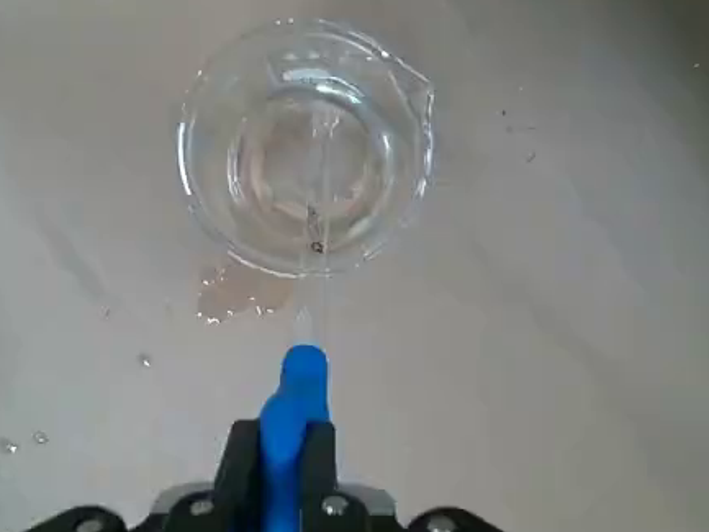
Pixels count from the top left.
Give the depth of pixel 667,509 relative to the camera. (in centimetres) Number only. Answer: 36.8
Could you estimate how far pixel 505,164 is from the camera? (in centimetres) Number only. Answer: 34.5
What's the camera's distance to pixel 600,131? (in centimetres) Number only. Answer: 34.6
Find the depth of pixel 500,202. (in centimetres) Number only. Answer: 34.7
